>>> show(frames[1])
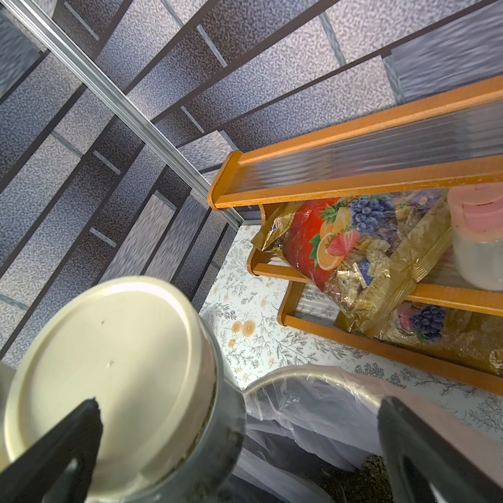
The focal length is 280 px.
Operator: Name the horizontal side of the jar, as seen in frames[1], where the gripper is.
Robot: left
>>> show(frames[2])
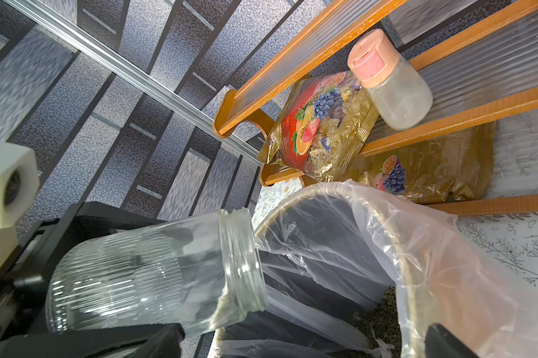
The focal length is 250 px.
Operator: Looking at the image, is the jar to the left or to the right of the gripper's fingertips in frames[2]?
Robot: left
